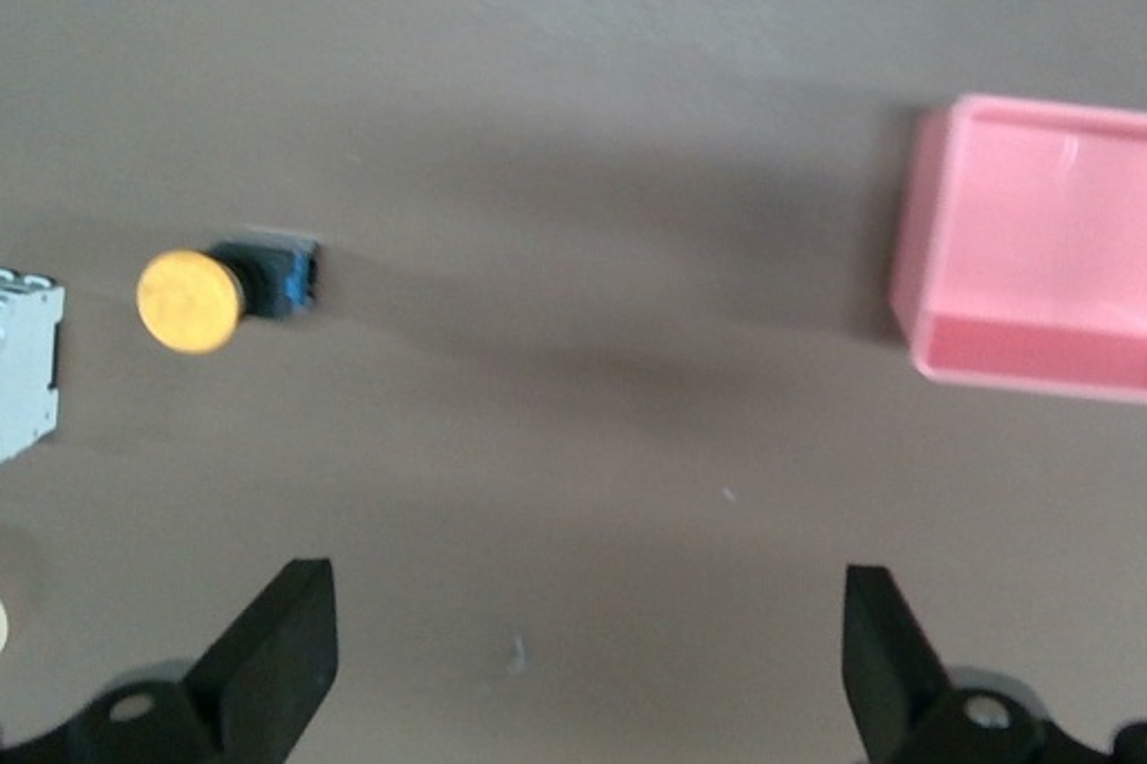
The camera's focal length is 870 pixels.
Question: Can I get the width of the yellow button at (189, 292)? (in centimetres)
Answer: about 3.9 centimetres

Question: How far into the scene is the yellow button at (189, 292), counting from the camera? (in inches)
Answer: about 12.8 inches

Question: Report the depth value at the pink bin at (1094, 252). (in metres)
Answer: about 0.399 metres

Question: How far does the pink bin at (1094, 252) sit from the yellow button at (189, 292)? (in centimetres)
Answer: about 38.6 centimetres

